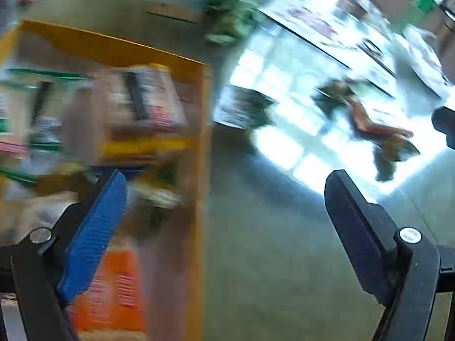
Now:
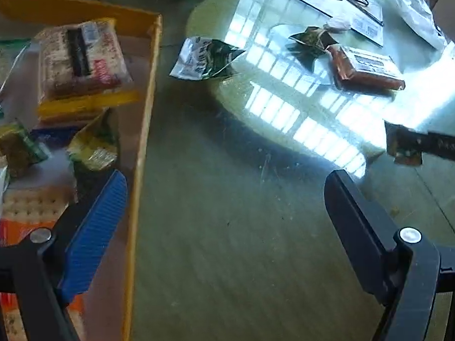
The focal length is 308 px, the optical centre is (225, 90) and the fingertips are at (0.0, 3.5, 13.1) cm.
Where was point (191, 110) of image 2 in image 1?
[231, 153]
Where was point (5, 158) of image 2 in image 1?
[69, 192]
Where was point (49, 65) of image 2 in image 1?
[109, 106]
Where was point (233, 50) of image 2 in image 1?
[268, 100]
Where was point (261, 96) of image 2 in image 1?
[291, 144]
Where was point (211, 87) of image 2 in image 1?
[248, 134]
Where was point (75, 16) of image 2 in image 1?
[127, 58]
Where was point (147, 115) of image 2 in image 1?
[201, 160]
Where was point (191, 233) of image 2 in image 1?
[230, 265]
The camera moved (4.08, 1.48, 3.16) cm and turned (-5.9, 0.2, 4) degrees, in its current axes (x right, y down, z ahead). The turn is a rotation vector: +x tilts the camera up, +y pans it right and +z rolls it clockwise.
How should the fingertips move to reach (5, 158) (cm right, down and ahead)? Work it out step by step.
Match in image 1: (69, 192)
Lens distortion: too large to triangulate
Depth by eye ≈ 15.9 cm
Right of the camera ≈ -14.4 cm
Down from the camera ≈ 4.4 cm
From the fingertips = (right, down, depth) - fingertips = (-14.4, 4.4, 15.9) - (0.0, 3.5, 13.1) = (-14.4, 0.9, 2.8) cm
Between the fingers? no
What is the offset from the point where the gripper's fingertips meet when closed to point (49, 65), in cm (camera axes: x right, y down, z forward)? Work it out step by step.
Match in image 1: (109, 106)
Lens distortion: too large to triangulate
Depth by eye ≈ 21.0 cm
Right of the camera ≈ -13.7 cm
Down from the camera ≈ -1.9 cm
From the fingertips = (right, down, depth) - fingertips = (-13.7, -1.9, 21.0) - (0.0, 3.5, 13.1) = (-13.7, -5.4, 7.9) cm
Between the fingers? no
